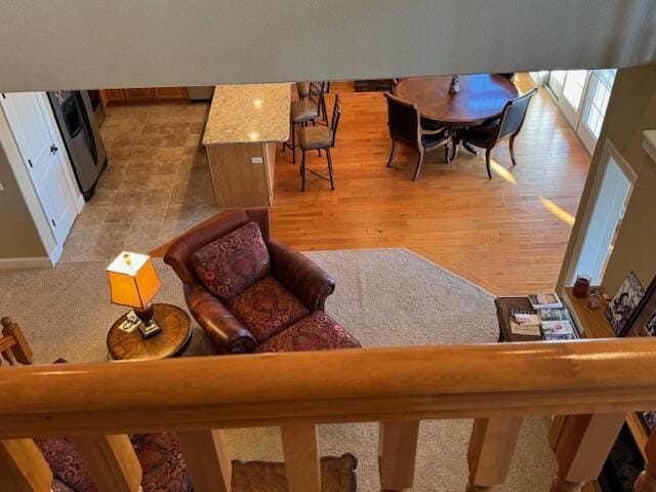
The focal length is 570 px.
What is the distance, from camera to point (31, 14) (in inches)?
107

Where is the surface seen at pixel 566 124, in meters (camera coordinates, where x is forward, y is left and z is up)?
(7.84, -3.27, 1.67)

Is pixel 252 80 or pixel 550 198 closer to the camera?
pixel 252 80

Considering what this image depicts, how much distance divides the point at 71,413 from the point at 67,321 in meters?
4.93

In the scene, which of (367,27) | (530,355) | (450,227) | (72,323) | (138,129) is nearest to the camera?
(530,355)

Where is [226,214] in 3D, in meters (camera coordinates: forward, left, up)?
(4.72, 0.84, 0.26)

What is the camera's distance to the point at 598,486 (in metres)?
3.22

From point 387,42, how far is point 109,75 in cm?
142

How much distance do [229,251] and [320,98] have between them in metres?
3.71

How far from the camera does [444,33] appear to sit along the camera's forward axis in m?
2.82

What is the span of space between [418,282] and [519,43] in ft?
9.62

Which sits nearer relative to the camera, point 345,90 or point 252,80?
point 252,80

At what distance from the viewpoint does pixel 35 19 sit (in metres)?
2.73

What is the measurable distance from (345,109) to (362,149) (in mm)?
1266

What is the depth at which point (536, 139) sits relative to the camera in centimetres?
760

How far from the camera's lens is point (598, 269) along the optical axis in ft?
14.8

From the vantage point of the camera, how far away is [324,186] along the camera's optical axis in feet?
22.7

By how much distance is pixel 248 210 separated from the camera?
4.85 m

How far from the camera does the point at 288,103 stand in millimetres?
6660

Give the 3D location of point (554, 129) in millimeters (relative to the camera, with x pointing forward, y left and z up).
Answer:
(7773, -3075, 1583)

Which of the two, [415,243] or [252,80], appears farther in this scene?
[415,243]

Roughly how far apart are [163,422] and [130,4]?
98.8 inches

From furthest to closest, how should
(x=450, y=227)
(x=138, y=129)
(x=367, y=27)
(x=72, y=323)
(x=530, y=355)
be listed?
1. (x=138, y=129)
2. (x=450, y=227)
3. (x=72, y=323)
4. (x=367, y=27)
5. (x=530, y=355)
